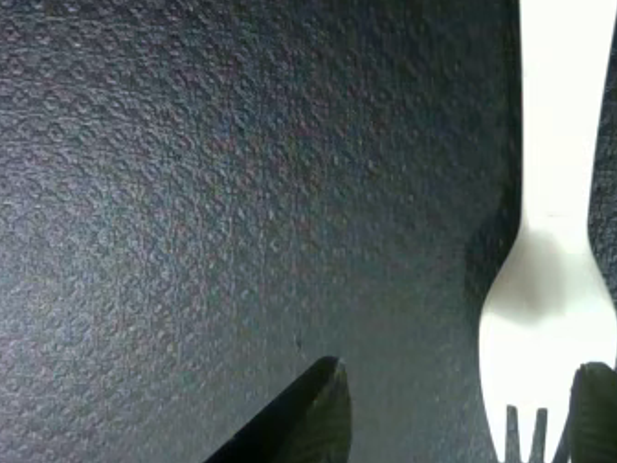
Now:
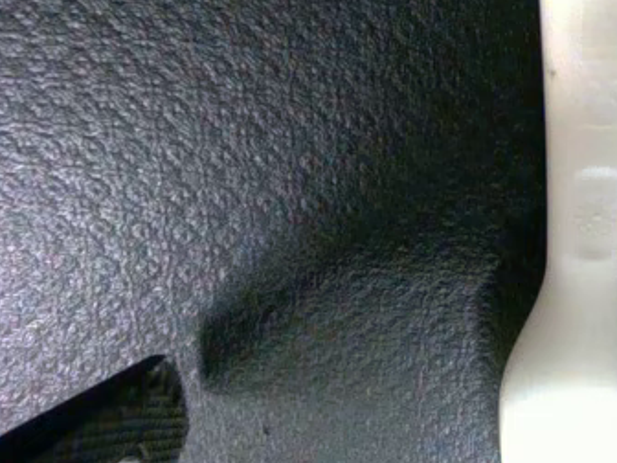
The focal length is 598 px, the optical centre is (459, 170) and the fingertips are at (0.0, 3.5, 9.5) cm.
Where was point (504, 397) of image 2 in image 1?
[483, 326]
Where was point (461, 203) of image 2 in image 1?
[457, 163]
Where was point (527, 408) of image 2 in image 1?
[502, 337]
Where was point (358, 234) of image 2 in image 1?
[377, 183]
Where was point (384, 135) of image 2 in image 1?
[399, 108]
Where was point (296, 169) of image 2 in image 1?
[332, 133]
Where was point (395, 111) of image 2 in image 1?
[408, 90]
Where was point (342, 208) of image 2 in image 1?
[365, 164]
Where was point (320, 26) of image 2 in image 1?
[354, 23]
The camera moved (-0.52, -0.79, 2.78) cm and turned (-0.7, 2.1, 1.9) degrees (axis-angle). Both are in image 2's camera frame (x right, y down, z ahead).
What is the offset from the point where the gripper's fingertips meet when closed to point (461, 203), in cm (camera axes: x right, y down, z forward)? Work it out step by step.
Match in image 1: (457, 163)
Lens distortion: small
Corrected for the turn = (457, 163) rotated by (0.7, -2.1, -1.9) degrees = (435, 156)
Disparity in y = 156 - 203 = -47 px
Pixels from centre = 156 - 170 = -14 px
Depth = (focal length * move down - pixels from centre * move ahead) / disparity = (598 * (-0.79) - (-14) * 2.78) / (-47) = (-472.42 - (-38.92)) / (-47) = -433.5 / (-47) = 9.2 cm
Right of the camera = (x - centre x) * depth / focal length = (461 - 459) * 9.2 / 598 = 0.0 cm
Down from the camera = (y - centre y) * depth / focal length = (203 - 170) * 9.2 / 598 = 0.5 cm
Offset = (right, down, depth) - fingertips = (0.0, 0.5, 9.2) - (0.0, 3.5, 9.5) = (0.0, -3.0, -0.3) cm
Is that point where the fingertips would close? no
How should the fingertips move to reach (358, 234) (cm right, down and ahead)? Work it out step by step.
Match in image 1: (377, 183)
Lens distortion: small
Corrected for the turn = (377, 183) rotated by (0.7, -2.1, -1.9) degrees = (355, 179)
Disparity in y = 179 - 234 = -55 px
Pixels from centre = 179 - 170 = 9 px
Depth = (focal length * move down - pixels from centre * move ahead) / disparity = (598 * (-0.79) - 9 * 2.78) / (-55) = (-472.42 - 25.02) / (-55) = -497.44 / (-55) = 9.0 cm
Right of the camera = (x - centre x) * depth / focal length = (358 - 459) * 9.0 / 598 = -1.5 cm
Down from the camera = (y - centre y) * depth / focal length = (234 - 170) * 9.0 / 598 = 1.0 cm
Offset = (right, down, depth) - fingertips = (-1.5, 1.0, 9.0) - (0.0, 3.5, 9.5) = (-1.5, -2.5, -0.5) cm
Is that point where the fingertips would close? no
